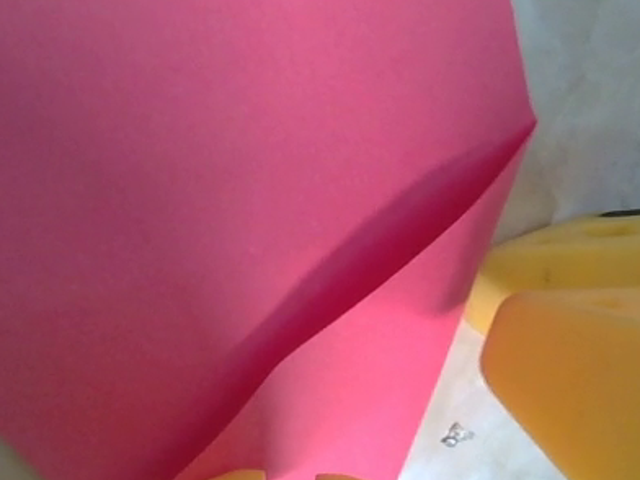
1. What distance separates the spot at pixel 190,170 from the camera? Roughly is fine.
Around 0.08m
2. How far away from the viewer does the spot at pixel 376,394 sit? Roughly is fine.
Around 0.12m
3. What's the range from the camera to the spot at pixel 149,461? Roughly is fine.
Around 0.09m
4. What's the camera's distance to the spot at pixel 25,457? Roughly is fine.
Around 0.08m
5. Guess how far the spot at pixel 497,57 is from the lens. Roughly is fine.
Around 0.11m
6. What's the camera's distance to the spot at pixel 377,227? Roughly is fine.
Around 0.11m
